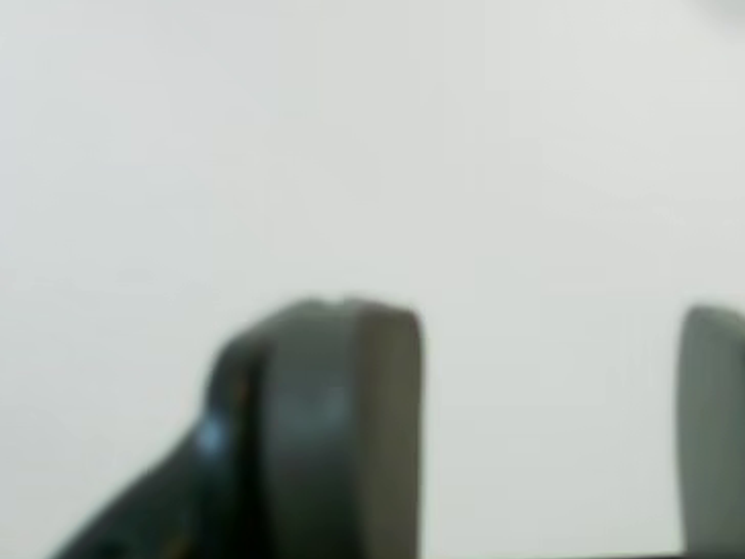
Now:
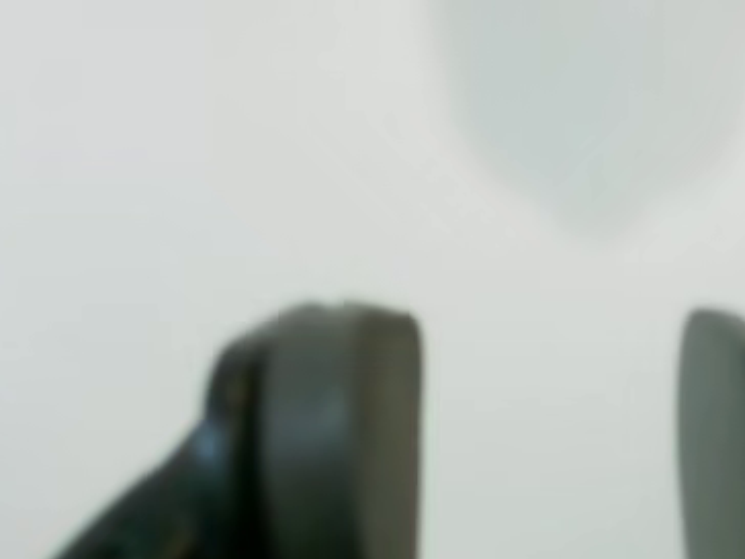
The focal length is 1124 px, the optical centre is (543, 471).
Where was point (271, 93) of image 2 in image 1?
out of view
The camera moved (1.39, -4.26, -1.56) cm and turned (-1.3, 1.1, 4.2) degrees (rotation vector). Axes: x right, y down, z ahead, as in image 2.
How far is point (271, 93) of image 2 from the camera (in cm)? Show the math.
In image 1: out of view, so can't triangulate
Depth ≈ 20.9 cm
